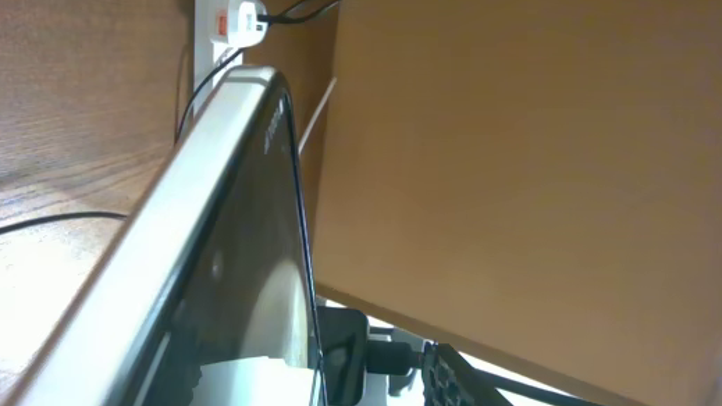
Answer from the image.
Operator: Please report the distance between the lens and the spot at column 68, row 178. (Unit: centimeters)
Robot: I'd say 35.7 centimeters.
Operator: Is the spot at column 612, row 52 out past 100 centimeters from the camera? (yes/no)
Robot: no
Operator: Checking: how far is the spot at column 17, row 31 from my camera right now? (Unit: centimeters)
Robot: Approximately 29.3 centimeters.
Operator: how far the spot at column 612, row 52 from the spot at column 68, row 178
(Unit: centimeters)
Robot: roughly 72.6 centimeters
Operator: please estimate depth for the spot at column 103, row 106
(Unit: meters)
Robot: It's 0.374 meters away.
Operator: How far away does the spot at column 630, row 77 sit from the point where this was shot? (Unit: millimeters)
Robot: Close to 684 millimeters.
